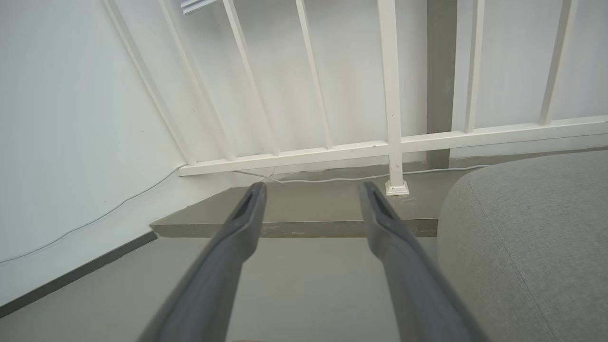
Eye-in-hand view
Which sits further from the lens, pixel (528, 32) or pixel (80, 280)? pixel (80, 280)
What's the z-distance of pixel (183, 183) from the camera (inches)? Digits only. 39.3
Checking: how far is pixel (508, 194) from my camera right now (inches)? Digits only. 12.4
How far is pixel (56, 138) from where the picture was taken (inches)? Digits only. 29.0
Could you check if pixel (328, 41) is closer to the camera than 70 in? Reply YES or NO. YES
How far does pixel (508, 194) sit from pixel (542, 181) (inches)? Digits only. 1.8
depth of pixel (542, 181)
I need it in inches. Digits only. 12.1
